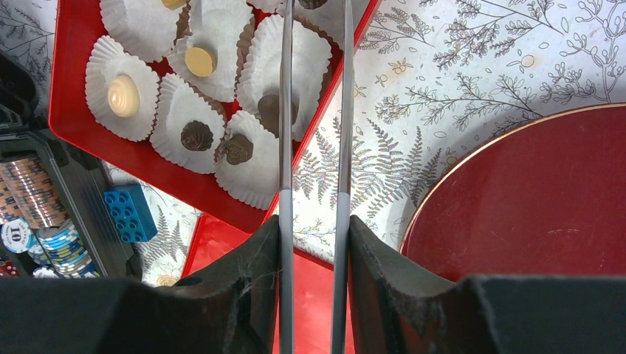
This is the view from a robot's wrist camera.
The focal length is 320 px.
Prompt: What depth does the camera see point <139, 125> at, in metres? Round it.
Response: 0.30 metres

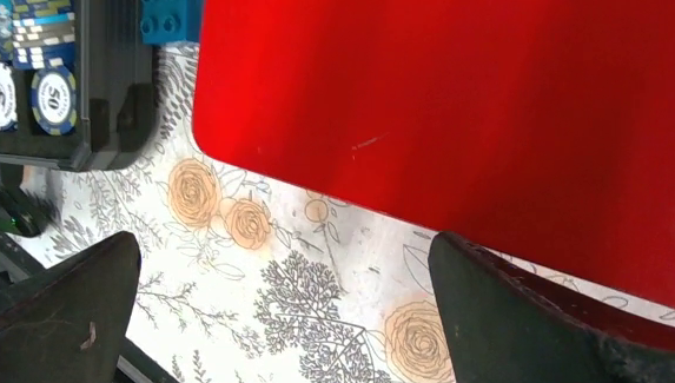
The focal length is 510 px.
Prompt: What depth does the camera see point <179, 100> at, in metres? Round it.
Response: 0.28 metres

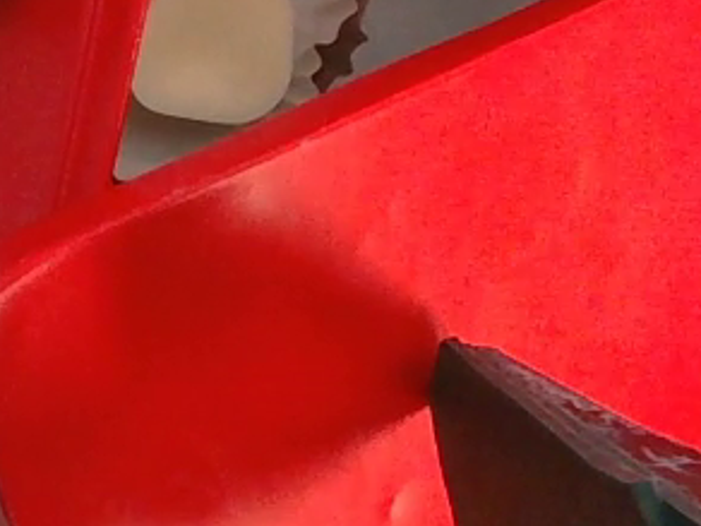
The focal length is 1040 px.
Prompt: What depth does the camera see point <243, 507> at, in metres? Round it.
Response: 0.14 metres

